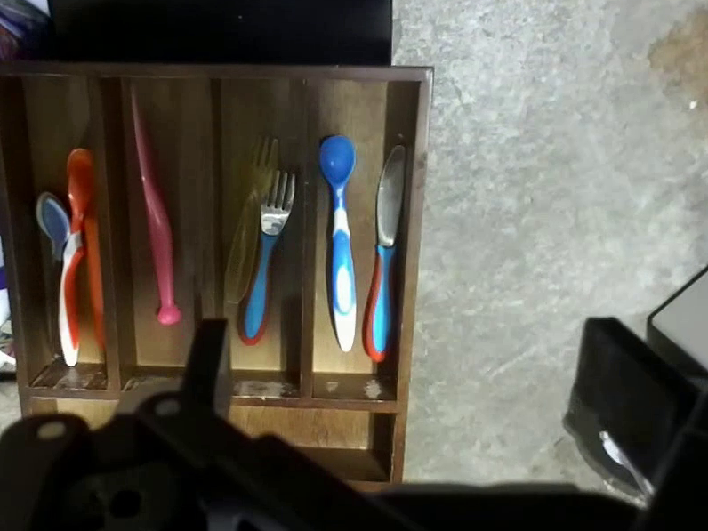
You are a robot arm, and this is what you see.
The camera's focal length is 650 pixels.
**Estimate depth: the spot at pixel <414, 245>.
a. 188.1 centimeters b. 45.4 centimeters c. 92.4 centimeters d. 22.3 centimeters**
b

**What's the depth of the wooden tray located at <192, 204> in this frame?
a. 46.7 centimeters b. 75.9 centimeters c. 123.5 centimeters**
a

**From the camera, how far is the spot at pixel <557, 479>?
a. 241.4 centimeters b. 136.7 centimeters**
b

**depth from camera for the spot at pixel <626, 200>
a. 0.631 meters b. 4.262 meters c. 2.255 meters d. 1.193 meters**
d

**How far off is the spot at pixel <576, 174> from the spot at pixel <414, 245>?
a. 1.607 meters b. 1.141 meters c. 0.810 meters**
c

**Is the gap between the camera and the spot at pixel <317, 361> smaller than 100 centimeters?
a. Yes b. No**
a

